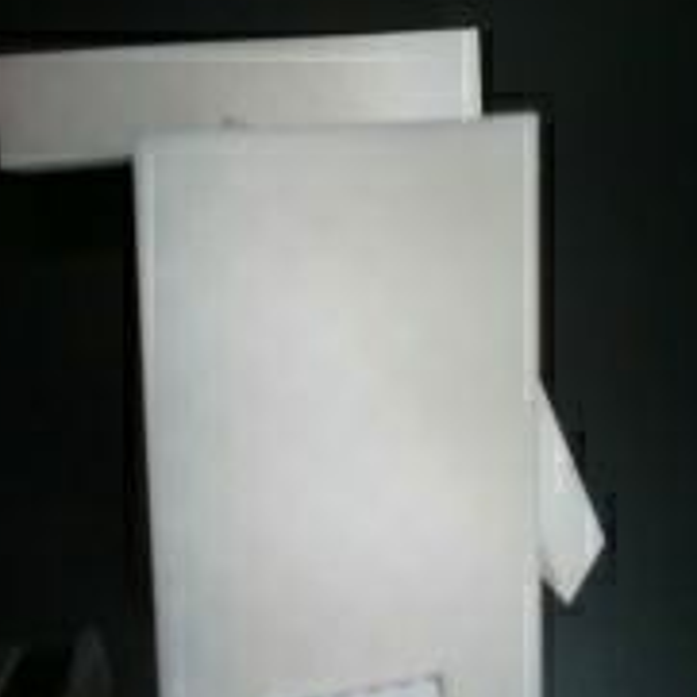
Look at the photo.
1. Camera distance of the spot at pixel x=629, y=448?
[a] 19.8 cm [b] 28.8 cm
[b]
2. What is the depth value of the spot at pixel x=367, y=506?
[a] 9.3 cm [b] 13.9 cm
[a]
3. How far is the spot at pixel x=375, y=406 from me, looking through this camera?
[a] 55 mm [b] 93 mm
[b]
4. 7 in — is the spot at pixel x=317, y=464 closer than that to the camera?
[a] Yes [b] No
[a]
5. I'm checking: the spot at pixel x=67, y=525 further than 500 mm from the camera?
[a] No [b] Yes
[a]
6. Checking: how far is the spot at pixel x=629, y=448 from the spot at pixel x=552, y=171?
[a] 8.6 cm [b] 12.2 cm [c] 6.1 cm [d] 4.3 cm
[a]
